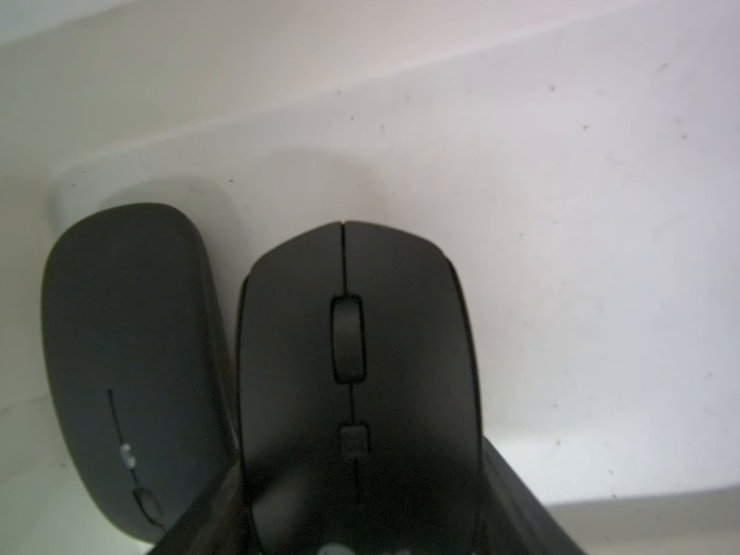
The surface at column 295, row 175 lies at roughly 0.105 m from the camera.
The distance from the camera to the surface at column 109, row 474 is 0.103 m.
In this image, the surface at column 68, row 237 is behind the surface at column 348, row 392 by roughly 0.032 m.
The z-distance from the camera to the surface at column 651, row 105 is 0.095 m.
In this image, the depth of the surface at column 199, row 327 is roughly 0.097 m.
From the lens, the surface at column 102, row 135 is about 0.108 m away.
